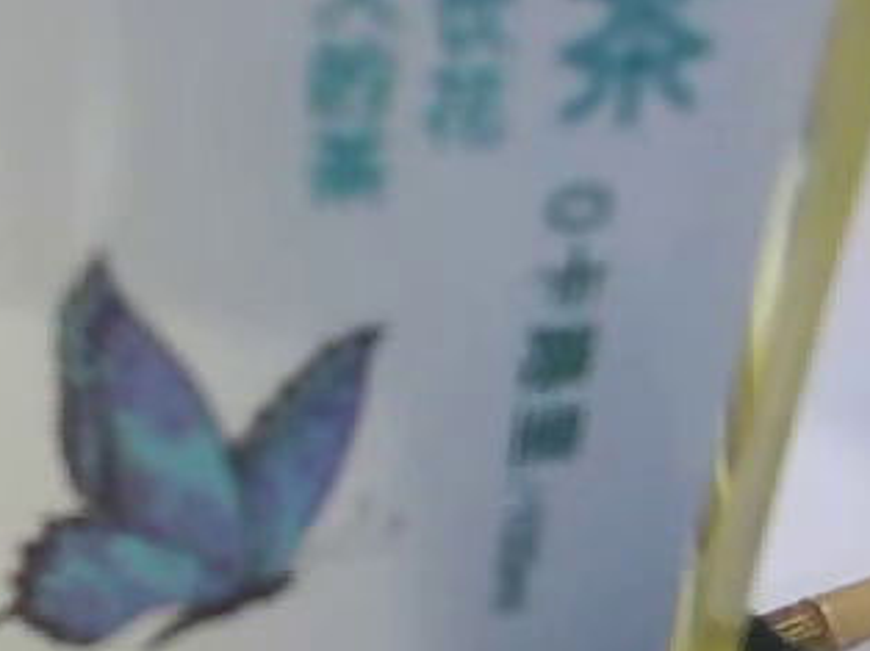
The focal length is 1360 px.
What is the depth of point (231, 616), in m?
0.062
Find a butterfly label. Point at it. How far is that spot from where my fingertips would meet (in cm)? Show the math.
Where the fingertips would meet: at (258, 538), depth ≈ 12.1 cm
Butterfly label: at (170, 455), depth ≈ 5.8 cm
Ahead = object depth − fingertip depth = 5.8 − 12.1 = -6.3 cm
Right of the fingertips ≈ -0.3 cm
Down from the fingertips ≈ -1.7 cm
Total distance = √(ahead² + right² + down²) = √((-6.3)² + (-0.3)² + (-1.7)²) = 6.5 cm
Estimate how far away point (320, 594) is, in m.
0.062
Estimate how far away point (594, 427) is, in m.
0.060
